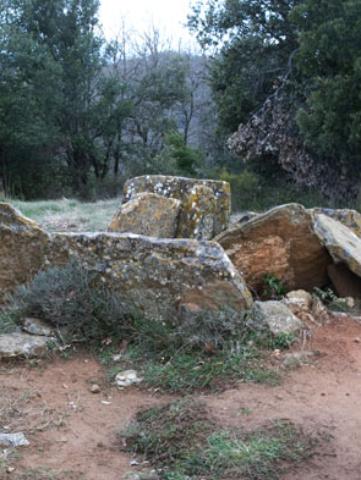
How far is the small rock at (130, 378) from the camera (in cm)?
424.6
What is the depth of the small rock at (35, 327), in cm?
491.8
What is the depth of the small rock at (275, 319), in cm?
477.3
